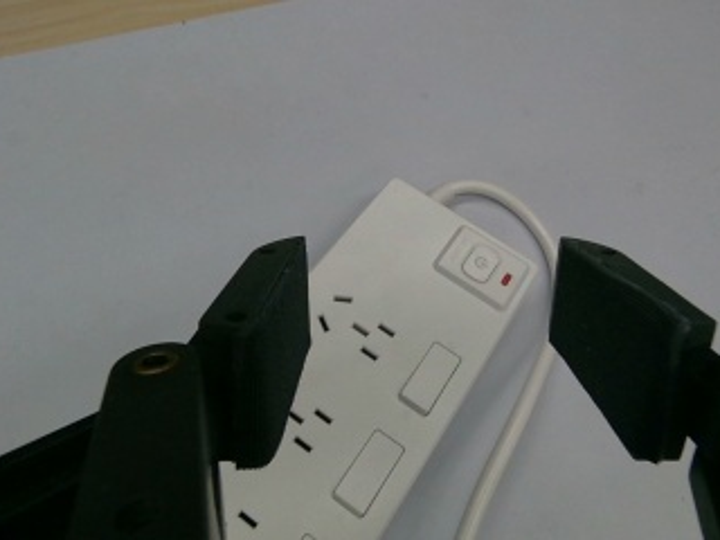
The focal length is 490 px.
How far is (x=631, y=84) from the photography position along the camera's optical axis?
314mm

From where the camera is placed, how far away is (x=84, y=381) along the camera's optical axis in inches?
8.77

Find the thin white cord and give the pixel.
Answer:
(527, 399)

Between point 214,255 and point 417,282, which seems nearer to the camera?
point 417,282

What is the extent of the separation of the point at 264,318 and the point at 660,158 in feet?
0.983

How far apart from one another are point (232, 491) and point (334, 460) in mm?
38

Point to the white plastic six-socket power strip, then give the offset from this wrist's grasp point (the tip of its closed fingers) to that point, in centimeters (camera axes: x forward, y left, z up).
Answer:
(392,372), offset (9.0, 0.5, -3.5)

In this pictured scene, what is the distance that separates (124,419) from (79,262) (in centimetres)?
21.2

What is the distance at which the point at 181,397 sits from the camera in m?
0.067

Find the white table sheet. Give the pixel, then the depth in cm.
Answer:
[653, 124], 30.0 cm

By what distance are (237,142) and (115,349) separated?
4.98 inches

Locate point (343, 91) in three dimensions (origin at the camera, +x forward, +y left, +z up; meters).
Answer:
(0.301, 0.010, 0.110)

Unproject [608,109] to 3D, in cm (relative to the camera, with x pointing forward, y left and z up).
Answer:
(30.4, -16.1, 10.4)

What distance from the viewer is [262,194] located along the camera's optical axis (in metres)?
0.267

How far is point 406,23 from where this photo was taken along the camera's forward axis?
1.074 feet

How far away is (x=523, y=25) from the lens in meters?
0.333

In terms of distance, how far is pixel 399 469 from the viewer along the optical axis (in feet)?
0.612

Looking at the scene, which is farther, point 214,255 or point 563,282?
point 214,255

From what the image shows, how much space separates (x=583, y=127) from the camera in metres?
0.297
